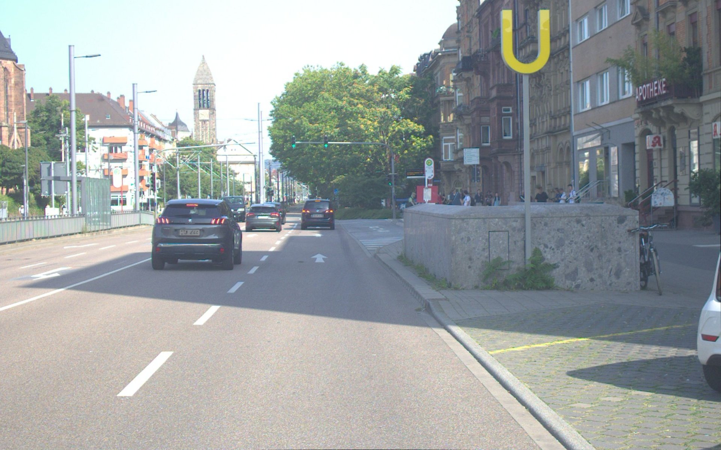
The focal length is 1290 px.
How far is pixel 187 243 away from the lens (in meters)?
28.0

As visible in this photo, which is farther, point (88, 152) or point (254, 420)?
point (88, 152)

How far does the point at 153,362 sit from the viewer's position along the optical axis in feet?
39.2

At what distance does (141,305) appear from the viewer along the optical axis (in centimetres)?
1889

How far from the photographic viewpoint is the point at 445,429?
8.60 meters

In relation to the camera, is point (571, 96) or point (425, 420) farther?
point (571, 96)

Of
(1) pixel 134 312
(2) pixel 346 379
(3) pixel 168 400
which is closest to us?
(3) pixel 168 400

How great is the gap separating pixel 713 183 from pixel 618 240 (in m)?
20.9

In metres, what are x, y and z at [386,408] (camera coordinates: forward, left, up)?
(9.56, -0.21, -1.39)

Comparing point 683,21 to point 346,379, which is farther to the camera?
point 683,21

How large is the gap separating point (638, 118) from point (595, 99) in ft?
34.6

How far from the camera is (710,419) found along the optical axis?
28.9ft

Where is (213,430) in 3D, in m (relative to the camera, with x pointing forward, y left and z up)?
(8.44, 0.95, -1.37)

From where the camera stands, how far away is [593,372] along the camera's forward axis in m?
11.0

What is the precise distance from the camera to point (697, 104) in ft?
144

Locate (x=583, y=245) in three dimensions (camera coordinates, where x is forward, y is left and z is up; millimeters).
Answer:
(20659, -3617, -393)

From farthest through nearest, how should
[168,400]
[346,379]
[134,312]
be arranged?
[134,312]
[346,379]
[168,400]

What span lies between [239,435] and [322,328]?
24.2 feet

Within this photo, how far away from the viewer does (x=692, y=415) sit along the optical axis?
897cm

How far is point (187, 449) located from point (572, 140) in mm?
63113

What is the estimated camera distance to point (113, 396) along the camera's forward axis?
32.7 feet

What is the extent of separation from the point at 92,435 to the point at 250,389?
2290mm

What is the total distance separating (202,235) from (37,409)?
18.6 m
